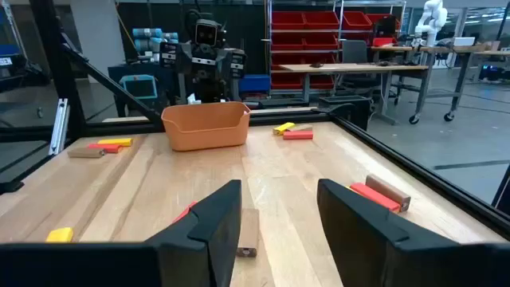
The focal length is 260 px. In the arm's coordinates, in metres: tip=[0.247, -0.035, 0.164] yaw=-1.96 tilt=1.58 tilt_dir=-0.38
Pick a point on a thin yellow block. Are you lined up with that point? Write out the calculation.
Thin yellow block: at (60, 235)
Where the gripper would land if it went straight down: below the picture
Offset right in the picture: about -0.260 m
Offset up in the picture: about 0.162 m
Picture right, in the arm's axes = (cos(yaw), sin(yaw)) = (cos(-1.96), sin(-1.96)) = (-0.379, -0.925)
Picture up, in the arm's axes = (-sin(yaw), cos(yaw)) = (0.925, -0.379)
Move = offset right * picture right + offset up * picture up = -0.260 * (-0.379, -0.925) + 0.162 * (0.925, -0.379) = (0.248, 0.179) m
Target = tip + move = (0.247, -0.035) + (0.248, 0.179) = (0.495, 0.144) m
Distance to move = sqrt(0.248^2 + 0.179^2) = 0.306 m
Lined up (within 0.02 m)? 0.306 >= 0.02, so no
